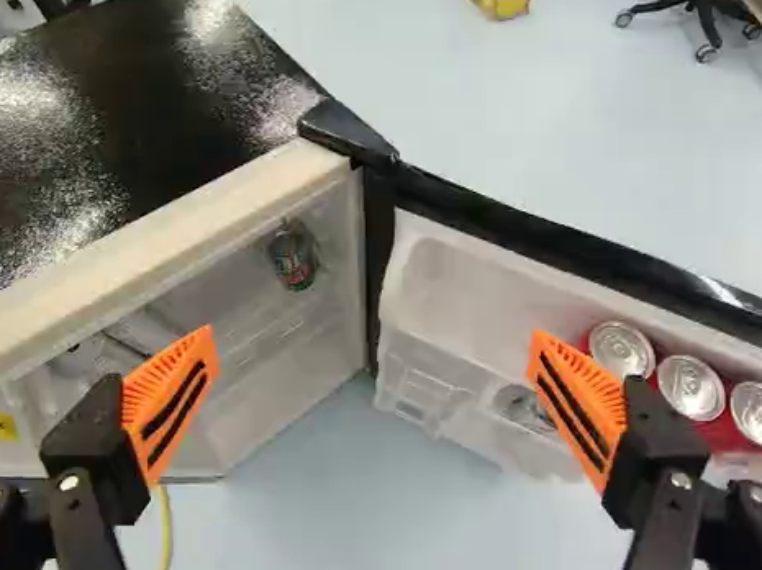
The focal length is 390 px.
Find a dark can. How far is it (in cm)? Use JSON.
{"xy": [294, 253], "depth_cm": 61.8}
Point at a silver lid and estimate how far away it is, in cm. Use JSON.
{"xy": [693, 389], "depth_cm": 31.7}
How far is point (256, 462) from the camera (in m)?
0.92
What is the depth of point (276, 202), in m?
0.33
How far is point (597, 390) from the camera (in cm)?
13.4
